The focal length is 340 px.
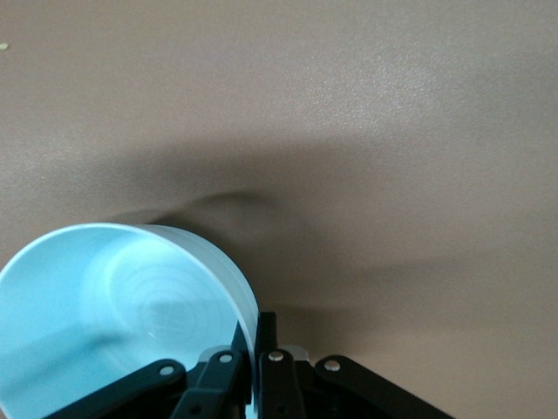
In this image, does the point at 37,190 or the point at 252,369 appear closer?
the point at 252,369

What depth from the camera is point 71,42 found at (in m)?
0.151

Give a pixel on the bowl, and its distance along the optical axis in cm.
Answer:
(105, 305), 18.0 cm

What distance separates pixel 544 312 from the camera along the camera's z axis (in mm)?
158

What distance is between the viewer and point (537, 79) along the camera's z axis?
0.456ft

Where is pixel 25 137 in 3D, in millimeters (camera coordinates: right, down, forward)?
(-124, -35, 162)

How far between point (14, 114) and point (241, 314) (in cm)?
14.4

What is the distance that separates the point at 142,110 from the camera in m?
0.155

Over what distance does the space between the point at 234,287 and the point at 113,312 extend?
0.271 ft

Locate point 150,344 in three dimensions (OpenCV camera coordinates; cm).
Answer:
(-7.2, 7.4, 18.5)

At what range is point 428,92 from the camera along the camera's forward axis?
0.471ft

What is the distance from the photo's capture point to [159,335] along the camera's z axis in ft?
0.602

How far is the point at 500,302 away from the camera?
0.159m

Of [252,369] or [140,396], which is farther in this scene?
[252,369]

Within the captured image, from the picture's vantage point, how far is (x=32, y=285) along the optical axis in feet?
0.508

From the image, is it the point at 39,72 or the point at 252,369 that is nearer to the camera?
the point at 252,369

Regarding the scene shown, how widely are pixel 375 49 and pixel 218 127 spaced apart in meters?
0.076
